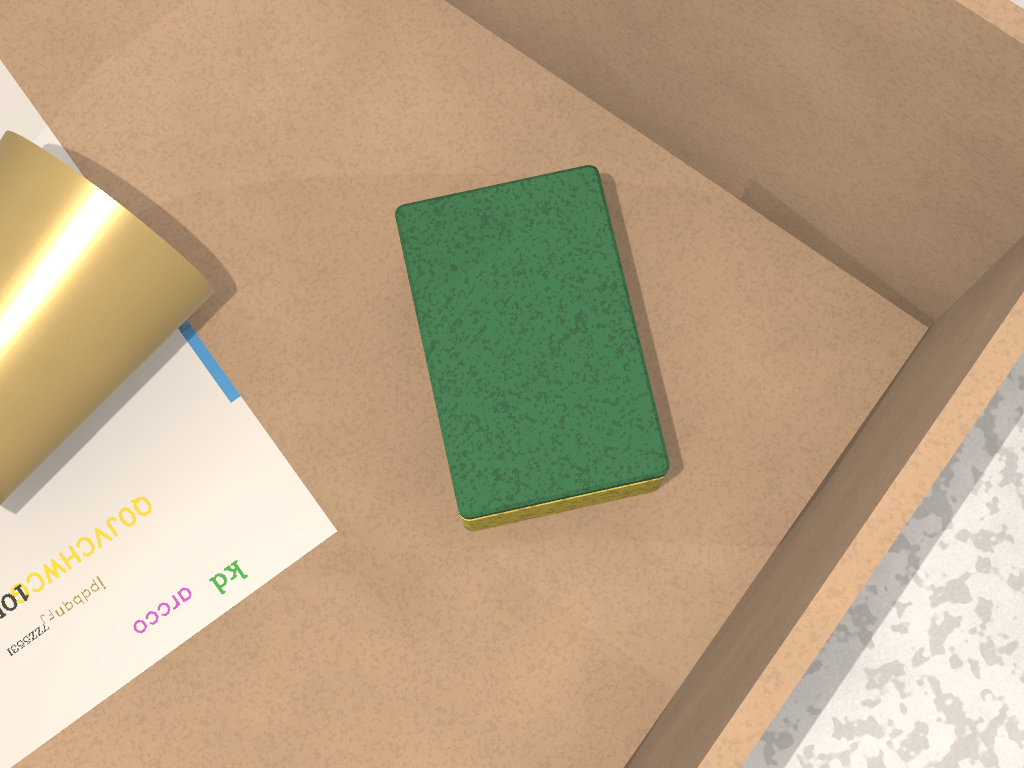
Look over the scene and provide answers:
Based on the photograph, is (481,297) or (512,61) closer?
(481,297)

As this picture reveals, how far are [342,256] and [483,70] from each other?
0.07m

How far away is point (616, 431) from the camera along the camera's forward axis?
0.43 m

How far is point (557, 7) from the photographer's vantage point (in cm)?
44.2

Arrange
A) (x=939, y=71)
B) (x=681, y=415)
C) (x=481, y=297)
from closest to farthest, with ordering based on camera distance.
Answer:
(x=939, y=71), (x=481, y=297), (x=681, y=415)

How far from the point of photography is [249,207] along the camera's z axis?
18.92 inches

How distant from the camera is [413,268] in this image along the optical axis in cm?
44.0

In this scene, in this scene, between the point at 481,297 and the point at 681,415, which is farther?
the point at 681,415

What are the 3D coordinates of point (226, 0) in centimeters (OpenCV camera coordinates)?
(-8.5, -11.4, 49.3)

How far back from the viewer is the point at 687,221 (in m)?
0.48

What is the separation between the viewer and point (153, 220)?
18.90 inches

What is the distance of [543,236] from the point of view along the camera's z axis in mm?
442

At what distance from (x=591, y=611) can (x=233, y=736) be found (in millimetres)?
103

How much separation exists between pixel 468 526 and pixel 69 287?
122 mm

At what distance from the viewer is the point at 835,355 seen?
1.543 ft

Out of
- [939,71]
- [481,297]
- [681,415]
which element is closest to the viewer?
[939,71]

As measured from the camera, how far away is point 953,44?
1.074ft

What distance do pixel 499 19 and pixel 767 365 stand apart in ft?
0.41

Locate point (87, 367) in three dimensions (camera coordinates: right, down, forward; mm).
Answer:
(-108, -4, 423)

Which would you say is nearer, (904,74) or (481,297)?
(904,74)

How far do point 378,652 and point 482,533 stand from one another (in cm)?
4.3

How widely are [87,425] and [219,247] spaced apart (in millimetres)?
63

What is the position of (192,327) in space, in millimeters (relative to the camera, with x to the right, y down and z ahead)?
(-91, -16, 474)
